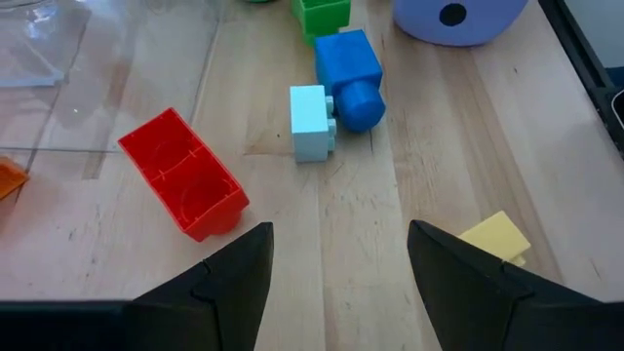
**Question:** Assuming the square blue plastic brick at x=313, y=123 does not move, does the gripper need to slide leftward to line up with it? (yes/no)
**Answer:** Yes

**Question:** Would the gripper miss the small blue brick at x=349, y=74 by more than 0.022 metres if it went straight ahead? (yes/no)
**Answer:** Yes

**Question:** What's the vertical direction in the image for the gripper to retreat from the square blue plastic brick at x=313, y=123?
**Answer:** down

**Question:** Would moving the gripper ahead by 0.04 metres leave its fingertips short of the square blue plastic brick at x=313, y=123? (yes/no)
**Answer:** Yes

